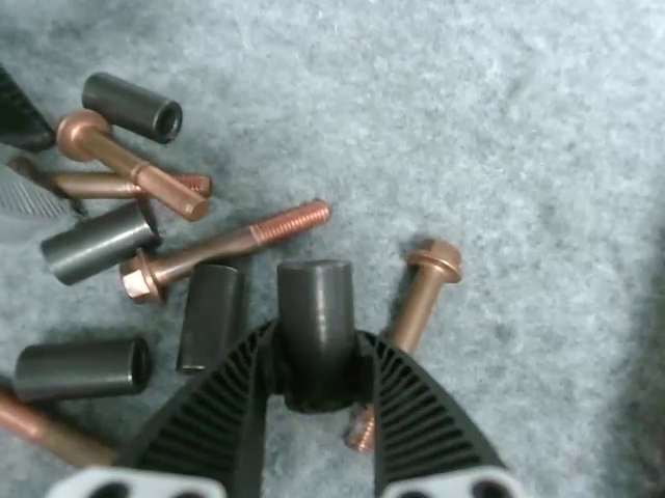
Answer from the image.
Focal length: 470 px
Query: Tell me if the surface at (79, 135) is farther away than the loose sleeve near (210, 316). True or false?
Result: true
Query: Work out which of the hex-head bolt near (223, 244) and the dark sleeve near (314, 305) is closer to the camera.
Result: the dark sleeve
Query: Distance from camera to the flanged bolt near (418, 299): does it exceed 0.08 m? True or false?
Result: true
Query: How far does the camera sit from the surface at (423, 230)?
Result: 0.175 m
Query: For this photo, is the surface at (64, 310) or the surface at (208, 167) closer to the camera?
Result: the surface at (64, 310)
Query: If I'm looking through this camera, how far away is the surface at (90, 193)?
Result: 0.168 m
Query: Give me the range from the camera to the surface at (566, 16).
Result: 0.225 m
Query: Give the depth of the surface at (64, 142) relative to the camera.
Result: 0.169 m
